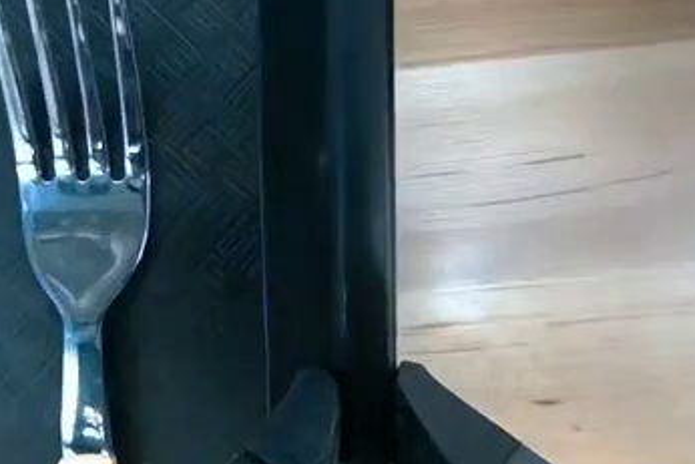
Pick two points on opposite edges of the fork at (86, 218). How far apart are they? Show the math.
Real span ≈ 2.5 cm
Edge pixels: (22, 228), (148, 210)
Apparent span = √((148 - 22)² + (228 - 210)²) = 127 px
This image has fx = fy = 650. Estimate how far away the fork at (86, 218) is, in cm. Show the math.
Depth = focal length × real span / apparent span = 650 × 2.5 / 127 = 12.8 cm
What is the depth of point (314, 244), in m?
0.113
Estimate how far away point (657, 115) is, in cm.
12.9
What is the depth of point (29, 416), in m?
0.133
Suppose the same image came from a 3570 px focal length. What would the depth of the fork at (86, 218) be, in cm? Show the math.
Depth = focal length × real span / apparent span = 3570 × 2.5 / 127 = 70.3 cm
